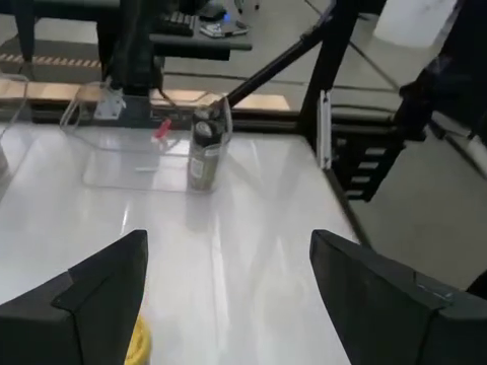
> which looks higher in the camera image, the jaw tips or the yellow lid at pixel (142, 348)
The jaw tips.
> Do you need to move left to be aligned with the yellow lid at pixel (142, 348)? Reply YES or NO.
YES.
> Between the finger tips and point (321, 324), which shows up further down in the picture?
Point (321, 324).
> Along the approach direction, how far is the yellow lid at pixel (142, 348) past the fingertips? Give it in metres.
About 0.098m.
